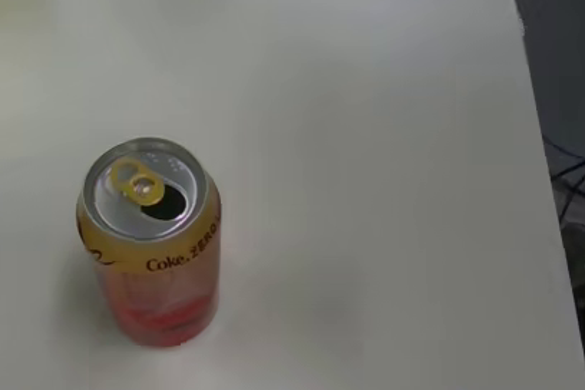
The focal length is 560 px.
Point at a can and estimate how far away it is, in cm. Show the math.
Location: (151, 261)
Opposite edges: (82, 243), (220, 243)
Size in pixels = 220 − 82 = 138 px
True size ≈ 6.3 cm
Distance = focal length × true size / size in pixels = 560 × 6.3 / 138 = 25.6 cm
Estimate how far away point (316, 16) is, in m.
0.488
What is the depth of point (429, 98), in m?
0.447
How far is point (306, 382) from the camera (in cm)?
33.0
